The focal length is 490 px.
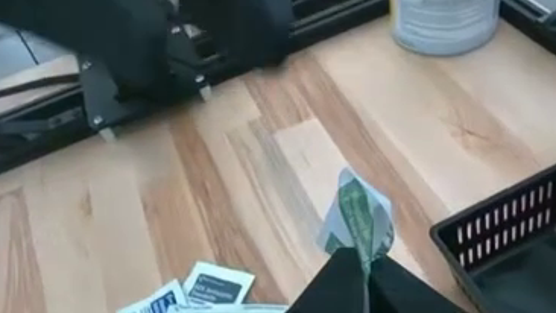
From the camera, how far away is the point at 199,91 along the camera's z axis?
51.4cm

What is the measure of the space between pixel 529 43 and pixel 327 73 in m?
0.199

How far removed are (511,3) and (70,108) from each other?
469 mm

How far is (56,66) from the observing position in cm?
61.7

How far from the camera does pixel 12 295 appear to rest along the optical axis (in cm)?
40.0

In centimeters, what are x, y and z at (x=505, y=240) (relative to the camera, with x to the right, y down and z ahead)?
(15.4, 5.7, 32.1)

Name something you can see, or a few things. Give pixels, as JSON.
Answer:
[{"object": "packet", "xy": [356, 213]}]

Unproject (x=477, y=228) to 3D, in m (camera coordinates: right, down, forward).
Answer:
(0.128, 0.046, 0.305)

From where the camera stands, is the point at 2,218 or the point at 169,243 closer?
the point at 169,243

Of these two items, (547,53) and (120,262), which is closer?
(120,262)

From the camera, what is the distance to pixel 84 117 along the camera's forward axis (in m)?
0.509

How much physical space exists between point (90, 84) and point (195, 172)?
0.165 meters

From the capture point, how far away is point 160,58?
0.090 metres

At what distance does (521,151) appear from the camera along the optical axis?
1.260ft

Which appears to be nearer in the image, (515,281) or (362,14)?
(515,281)

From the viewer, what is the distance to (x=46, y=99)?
54.9cm

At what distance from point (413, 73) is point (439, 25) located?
0.164 feet

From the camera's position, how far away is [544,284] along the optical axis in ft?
1.000
